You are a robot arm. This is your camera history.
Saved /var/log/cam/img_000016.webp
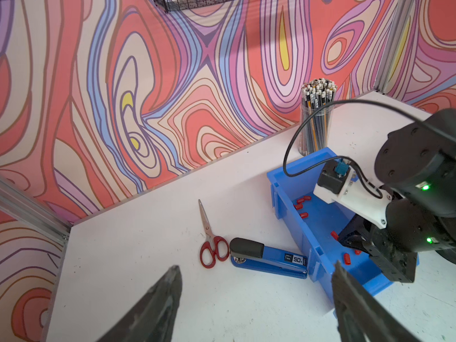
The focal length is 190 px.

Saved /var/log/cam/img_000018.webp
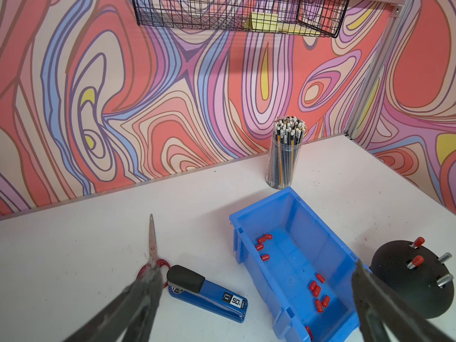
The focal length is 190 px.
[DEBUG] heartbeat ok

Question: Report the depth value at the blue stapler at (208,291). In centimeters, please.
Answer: 32.5

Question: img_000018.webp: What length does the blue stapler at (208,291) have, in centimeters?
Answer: 14.6

